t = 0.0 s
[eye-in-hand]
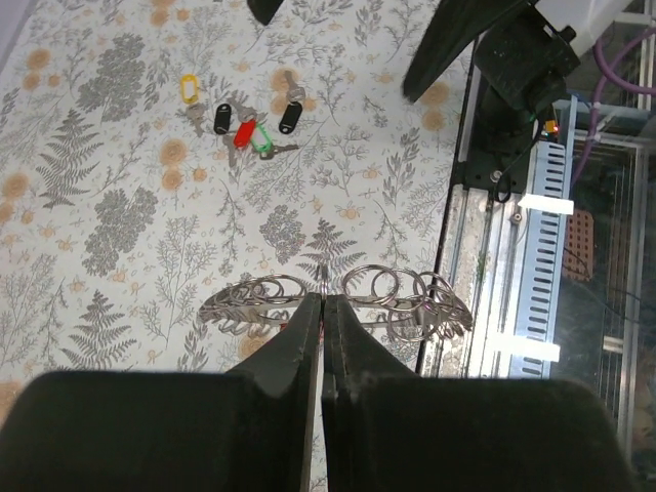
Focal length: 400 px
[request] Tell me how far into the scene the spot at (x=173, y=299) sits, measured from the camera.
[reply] roughly 48.6cm
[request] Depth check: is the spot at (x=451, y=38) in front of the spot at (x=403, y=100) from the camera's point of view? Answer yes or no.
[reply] yes
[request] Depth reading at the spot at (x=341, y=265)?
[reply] roughly 47.0cm
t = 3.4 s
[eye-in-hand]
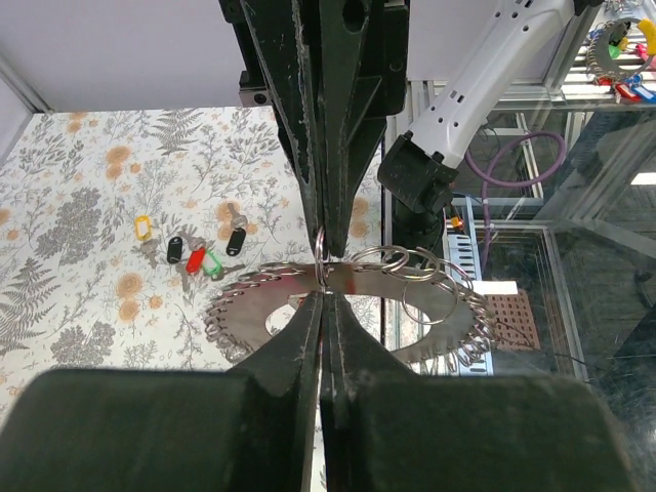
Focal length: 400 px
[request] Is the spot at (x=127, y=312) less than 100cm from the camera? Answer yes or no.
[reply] yes
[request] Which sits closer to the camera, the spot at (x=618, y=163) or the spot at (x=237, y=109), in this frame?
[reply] the spot at (x=618, y=163)
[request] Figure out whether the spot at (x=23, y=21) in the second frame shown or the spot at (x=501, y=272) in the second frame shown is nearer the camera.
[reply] the spot at (x=501, y=272) in the second frame shown
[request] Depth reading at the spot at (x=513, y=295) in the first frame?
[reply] roughly 43.7cm
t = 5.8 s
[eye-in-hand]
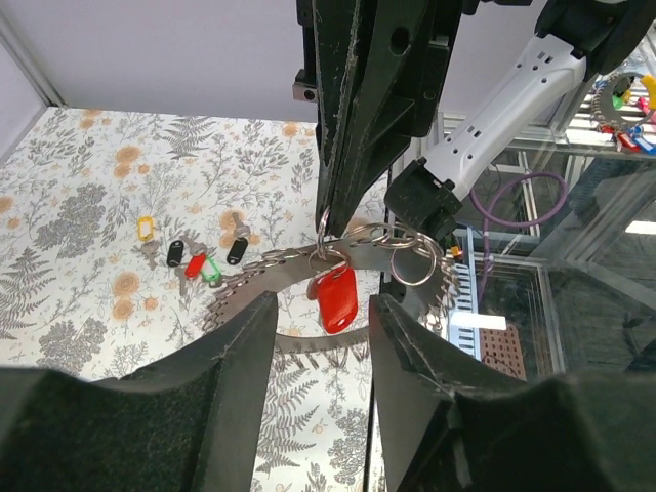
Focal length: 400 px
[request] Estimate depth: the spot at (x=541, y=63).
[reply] roughly 43.1cm
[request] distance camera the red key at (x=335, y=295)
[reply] roughly 18.9cm
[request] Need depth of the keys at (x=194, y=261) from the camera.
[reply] roughly 59.0cm
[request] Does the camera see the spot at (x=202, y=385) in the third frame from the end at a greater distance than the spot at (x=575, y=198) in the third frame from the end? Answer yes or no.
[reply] no
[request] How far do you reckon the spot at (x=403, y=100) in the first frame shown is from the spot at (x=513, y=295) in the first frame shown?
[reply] roughly 27.8cm
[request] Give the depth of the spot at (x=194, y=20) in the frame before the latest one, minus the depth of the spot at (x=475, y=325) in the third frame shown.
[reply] 14.0cm
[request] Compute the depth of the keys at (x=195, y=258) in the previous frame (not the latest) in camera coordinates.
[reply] roughly 58.8cm
